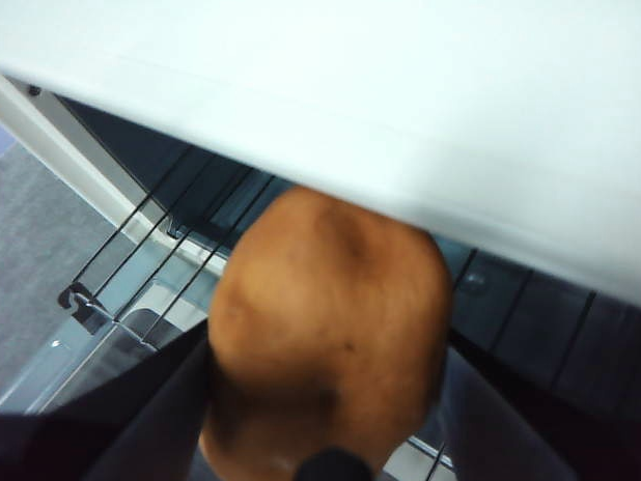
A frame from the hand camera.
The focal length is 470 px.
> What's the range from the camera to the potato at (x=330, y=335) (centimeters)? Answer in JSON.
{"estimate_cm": 9.6}
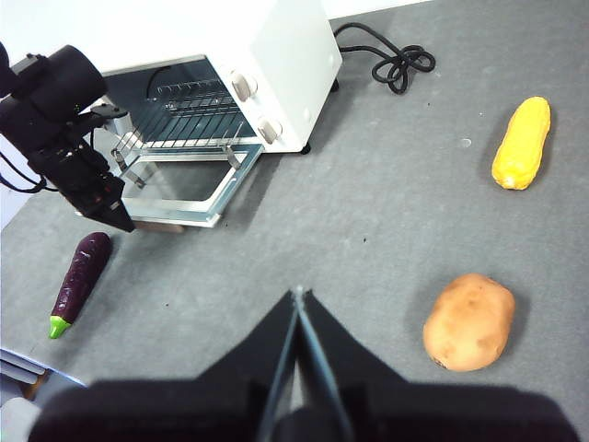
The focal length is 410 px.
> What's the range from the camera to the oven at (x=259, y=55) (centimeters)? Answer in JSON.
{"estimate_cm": 49.0}
